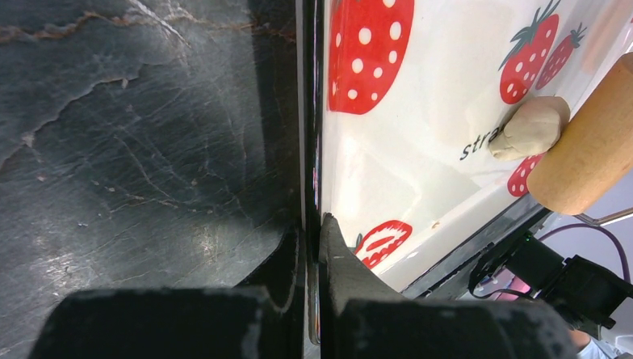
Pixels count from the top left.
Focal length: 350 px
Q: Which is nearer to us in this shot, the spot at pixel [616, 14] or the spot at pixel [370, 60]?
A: the spot at pixel [370, 60]
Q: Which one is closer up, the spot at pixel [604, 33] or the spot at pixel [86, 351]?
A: the spot at pixel [86, 351]
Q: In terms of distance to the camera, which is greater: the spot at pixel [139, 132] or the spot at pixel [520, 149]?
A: the spot at pixel [520, 149]
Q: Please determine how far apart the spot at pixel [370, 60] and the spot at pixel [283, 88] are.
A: 34 mm
